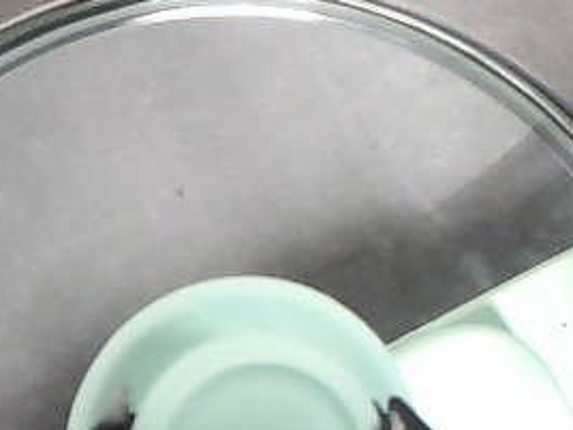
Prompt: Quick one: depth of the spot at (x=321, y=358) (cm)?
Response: Maybe 11.4 centimetres.

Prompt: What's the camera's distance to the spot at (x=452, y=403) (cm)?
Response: Close to 27.5 centimetres.

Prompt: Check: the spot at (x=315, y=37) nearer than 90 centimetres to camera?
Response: yes

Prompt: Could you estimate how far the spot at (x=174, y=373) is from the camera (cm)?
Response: About 11.4 centimetres from the camera.

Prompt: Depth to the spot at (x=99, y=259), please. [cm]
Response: About 36.0 centimetres.

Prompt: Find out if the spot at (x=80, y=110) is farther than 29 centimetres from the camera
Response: yes

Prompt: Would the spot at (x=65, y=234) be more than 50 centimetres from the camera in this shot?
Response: no

